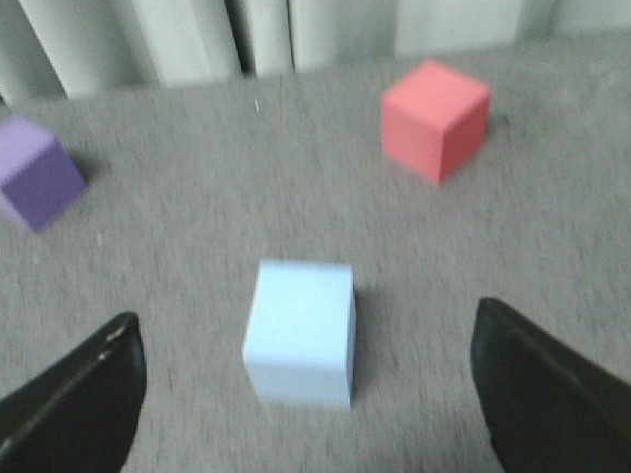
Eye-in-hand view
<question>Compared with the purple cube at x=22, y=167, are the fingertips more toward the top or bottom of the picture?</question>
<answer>bottom</answer>
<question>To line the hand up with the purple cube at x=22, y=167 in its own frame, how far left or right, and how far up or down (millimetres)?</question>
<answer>left by 229 millimetres; down by 57 millimetres</answer>
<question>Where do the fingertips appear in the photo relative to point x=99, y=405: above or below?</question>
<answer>above</answer>
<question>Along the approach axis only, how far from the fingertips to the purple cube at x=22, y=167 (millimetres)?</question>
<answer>312 millimetres</answer>
